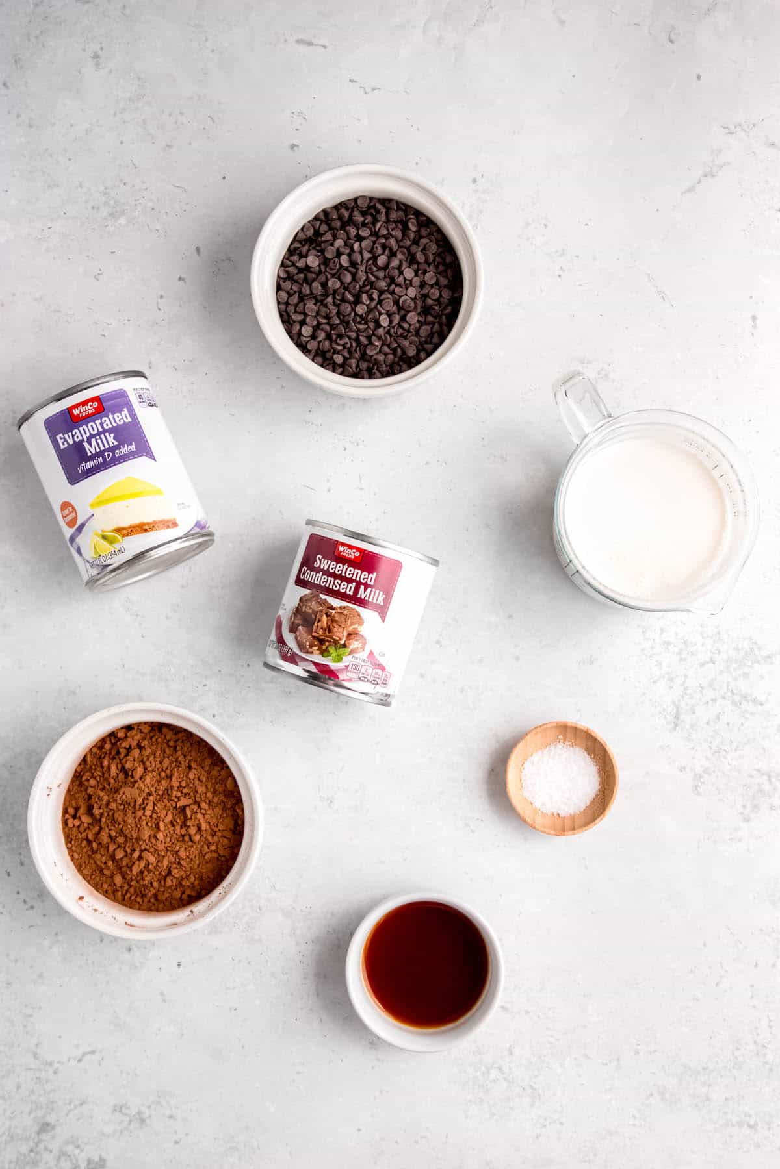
Distance from the small bowl of vanilla extract seen at 424,971 to the glass measuring cup seen at 696,443? Use millimetres.
Answer: 328mm
How far into the scene is the spot at 364,816, counting from the camera? Use millimetres.
Answer: 578mm
What depth does the camera see the can of evaporated milk seen at 115,479 at? Use millimetres.
Answer: 503mm
